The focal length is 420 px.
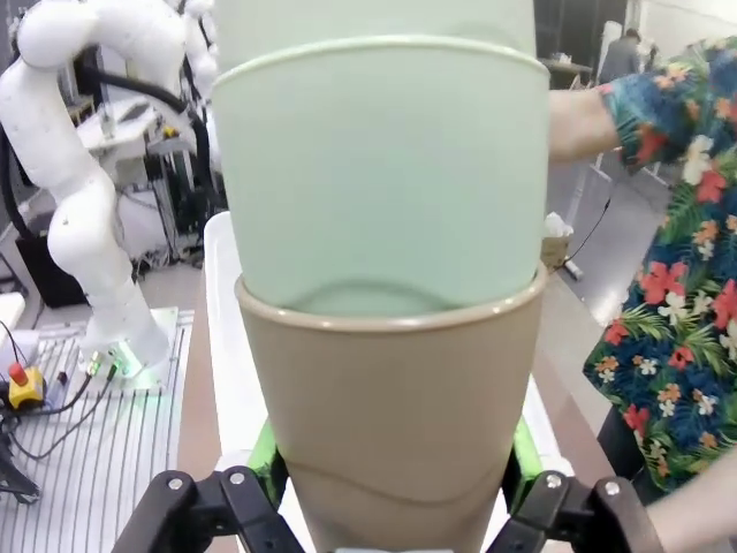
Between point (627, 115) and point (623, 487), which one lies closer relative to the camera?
point (623, 487)

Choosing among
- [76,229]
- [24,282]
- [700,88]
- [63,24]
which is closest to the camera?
[700,88]

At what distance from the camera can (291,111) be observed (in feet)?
0.199

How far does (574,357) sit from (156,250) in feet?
7.880

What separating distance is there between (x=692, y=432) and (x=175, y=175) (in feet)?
8.838

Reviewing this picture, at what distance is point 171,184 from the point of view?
222.9 cm

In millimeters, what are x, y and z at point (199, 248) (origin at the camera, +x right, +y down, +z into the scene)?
(-1010, -258, 2328)

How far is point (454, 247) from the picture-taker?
68 mm

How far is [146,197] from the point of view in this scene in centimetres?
215.6

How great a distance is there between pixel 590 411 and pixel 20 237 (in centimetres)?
300.6

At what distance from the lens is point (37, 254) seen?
1.727m

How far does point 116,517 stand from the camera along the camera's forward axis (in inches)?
21.06

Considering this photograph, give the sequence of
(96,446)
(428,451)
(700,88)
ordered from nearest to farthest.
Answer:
(428,451)
(700,88)
(96,446)

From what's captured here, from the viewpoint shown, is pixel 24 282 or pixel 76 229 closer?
pixel 76 229

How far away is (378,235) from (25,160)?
0.697m

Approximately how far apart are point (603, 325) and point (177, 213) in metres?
2.575

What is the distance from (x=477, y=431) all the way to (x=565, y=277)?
8.223ft

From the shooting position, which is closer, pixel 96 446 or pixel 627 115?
pixel 627 115

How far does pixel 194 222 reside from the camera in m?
2.402

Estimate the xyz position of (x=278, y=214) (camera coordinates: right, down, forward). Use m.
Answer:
(-0.016, -0.013, 0.070)

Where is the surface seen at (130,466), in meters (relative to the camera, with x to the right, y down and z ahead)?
(-0.430, 0.315, 0.616)

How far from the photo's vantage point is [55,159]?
1.624ft

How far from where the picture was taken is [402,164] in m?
0.062
